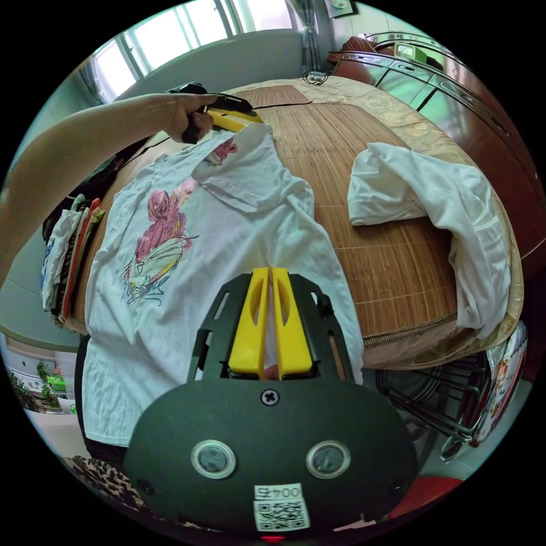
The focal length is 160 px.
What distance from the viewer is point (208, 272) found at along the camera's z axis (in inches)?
7.53

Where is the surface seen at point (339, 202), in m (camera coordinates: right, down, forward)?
(0.099, -0.116, 0.210)

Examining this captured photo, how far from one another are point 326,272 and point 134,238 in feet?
1.217

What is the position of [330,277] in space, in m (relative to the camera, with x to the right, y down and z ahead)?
(0.063, -0.003, 0.170)

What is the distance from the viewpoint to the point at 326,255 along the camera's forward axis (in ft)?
0.571

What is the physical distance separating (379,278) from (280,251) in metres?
0.123

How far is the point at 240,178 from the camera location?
0.244 meters

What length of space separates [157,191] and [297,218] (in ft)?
1.171

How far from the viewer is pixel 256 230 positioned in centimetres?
19.9

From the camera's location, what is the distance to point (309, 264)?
178mm

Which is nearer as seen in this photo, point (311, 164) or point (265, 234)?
point (265, 234)

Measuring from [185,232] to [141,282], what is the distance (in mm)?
111

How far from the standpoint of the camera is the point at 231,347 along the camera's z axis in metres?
0.068

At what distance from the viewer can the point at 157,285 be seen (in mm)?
200

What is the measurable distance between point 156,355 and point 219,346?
17.2cm

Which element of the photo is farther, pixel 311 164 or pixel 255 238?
pixel 311 164

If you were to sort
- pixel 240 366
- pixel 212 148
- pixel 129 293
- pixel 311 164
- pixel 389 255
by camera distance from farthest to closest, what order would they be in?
pixel 212 148 > pixel 311 164 > pixel 129 293 > pixel 389 255 > pixel 240 366

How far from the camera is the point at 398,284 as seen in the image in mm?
158

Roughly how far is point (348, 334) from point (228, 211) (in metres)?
0.226

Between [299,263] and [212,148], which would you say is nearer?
[299,263]

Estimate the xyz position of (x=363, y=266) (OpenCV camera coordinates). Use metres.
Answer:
(0.109, -0.016, 0.173)

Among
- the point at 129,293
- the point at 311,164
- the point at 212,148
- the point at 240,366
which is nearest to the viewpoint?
the point at 240,366

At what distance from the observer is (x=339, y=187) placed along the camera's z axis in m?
0.219
